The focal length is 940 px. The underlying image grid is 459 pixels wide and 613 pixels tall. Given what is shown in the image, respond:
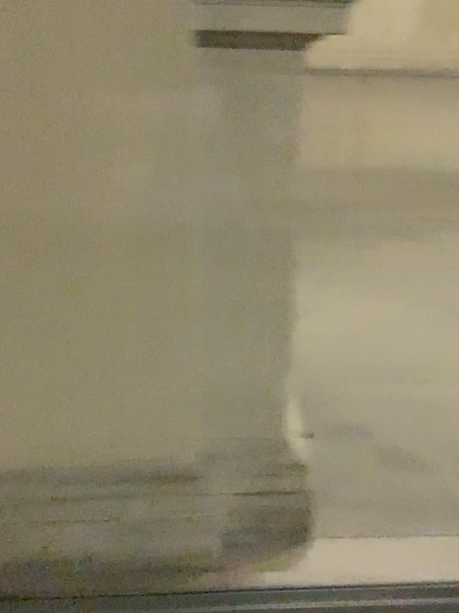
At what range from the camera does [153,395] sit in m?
2.16

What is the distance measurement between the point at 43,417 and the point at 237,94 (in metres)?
0.85

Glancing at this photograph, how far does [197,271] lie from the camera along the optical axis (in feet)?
6.80

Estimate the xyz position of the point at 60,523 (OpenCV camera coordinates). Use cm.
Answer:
(-39, 51, 222)

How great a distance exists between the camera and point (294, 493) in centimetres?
235

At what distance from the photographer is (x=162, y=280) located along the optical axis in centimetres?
206

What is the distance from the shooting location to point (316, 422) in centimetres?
293

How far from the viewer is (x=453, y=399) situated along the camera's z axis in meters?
3.04

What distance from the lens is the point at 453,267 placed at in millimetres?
4194

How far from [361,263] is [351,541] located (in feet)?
6.74

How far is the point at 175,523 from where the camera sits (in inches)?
88.5

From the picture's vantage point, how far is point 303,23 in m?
1.88

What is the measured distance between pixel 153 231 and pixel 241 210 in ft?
0.67

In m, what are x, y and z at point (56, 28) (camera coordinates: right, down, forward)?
(-0.33, -0.53, 1.83)

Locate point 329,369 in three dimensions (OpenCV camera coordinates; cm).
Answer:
(35, 22, 324)
